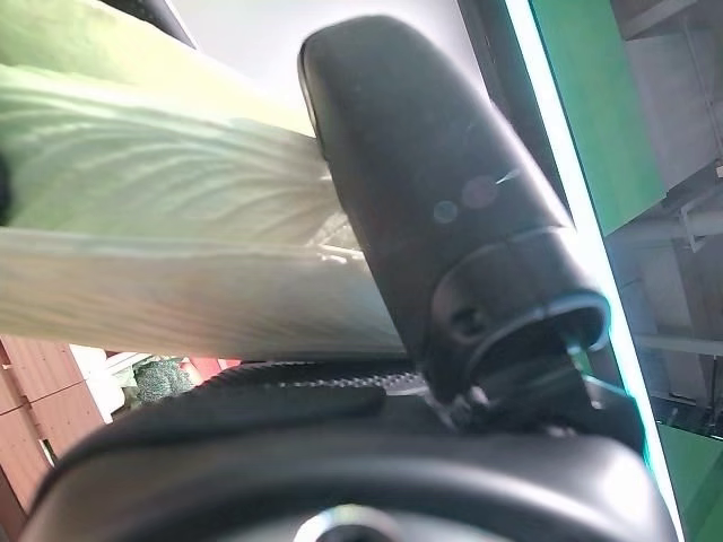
Depth to pixel column 102, row 417, please. In inches, please. Answer in a sentence.
=> It's roughly 11.8 inches from the lens.
Estimate the camera's range to pixel column 548, row 405. In inches, please. Tell me briefly.
=> Close to 2.2 inches.
I'm trying to tell which is farther from the camera, pixel column 519, row 405 or pixel column 50, row 455. Answer in a sentence.
=> Pixel column 50, row 455 is further away.
how far is it pixel column 50, row 455 to pixel column 519, row 405
In inches, please. Tell me briefly.
=> Around 16.1 inches.
What distance is there between pixel column 548, row 405 and pixel column 102, row 417 in inches? Tell me briefly.
=> approx 14.5 inches
